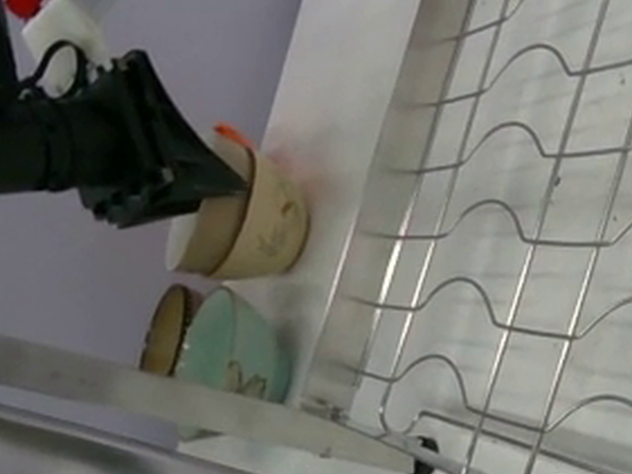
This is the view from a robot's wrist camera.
Question: From this vantage point, how far off is the spot at <545, 86>?
Answer: About 19.3 in.

Question: Looking at this photo, what's the depth of the spot at <228, 156>?
Answer: About 27.6 in.

Question: Along the viewing direction, how far away is the spot at <387, 245>?
Answer: About 19.2 in.

Question: Give me the depth of the spot at <468, 187>.
Answer: About 20.7 in.

Question: Depth of the spot at <91, 192> from the viewer?
Answer: About 24.3 in.

